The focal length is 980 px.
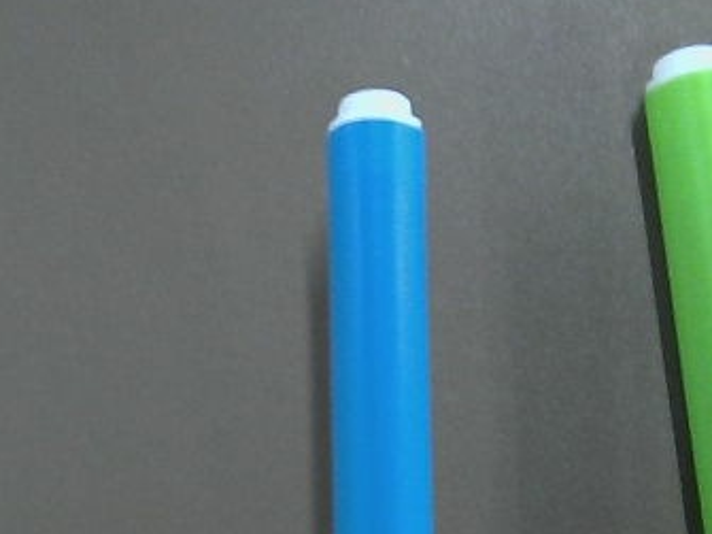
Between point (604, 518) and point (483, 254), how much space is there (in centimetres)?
5.3

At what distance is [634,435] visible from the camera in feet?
0.589

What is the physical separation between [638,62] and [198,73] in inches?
3.34

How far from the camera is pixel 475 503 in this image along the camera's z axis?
17.9 cm

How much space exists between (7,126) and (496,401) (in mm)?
112

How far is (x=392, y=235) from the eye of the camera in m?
0.149

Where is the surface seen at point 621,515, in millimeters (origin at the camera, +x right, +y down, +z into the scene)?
(48, 45, 177)

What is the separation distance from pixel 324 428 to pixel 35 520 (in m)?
0.059

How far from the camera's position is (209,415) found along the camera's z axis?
0.186 meters

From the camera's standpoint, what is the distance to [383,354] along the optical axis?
0.479 ft

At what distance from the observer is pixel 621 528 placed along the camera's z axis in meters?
0.177

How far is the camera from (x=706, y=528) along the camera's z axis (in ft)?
0.554

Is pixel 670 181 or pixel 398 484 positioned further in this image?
pixel 670 181

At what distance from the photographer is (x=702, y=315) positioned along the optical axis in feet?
0.562

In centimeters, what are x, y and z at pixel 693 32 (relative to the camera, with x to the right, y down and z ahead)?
(6.3, -4.4, 19.2)

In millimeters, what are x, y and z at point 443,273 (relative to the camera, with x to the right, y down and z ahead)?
(16, 1, 187)

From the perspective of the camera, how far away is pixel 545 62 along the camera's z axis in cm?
19.3

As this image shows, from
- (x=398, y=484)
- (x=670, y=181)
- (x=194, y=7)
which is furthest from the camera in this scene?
(x=194, y=7)

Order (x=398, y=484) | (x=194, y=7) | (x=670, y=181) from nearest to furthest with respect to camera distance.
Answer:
(x=398, y=484) < (x=670, y=181) < (x=194, y=7)

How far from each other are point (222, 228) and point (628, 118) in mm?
80

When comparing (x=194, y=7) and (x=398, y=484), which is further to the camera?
(x=194, y=7)

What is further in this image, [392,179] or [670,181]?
[670,181]
